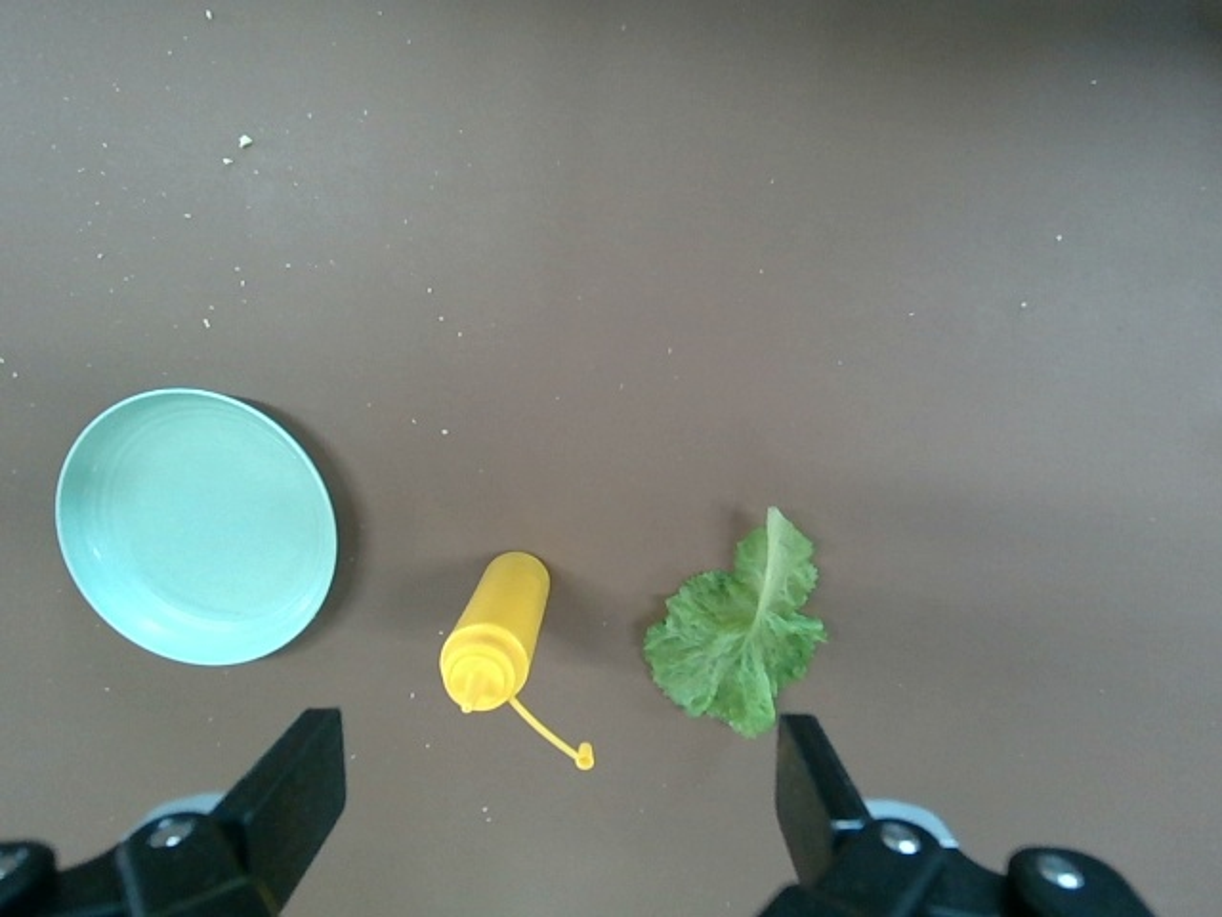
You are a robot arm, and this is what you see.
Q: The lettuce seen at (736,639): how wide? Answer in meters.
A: 0.138 m
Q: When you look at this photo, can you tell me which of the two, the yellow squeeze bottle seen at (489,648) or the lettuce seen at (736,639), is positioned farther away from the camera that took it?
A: the lettuce
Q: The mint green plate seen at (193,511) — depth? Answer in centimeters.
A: 52.3 cm
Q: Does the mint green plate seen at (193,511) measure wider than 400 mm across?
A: no
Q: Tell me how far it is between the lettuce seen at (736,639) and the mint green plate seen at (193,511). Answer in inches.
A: 15.5 in
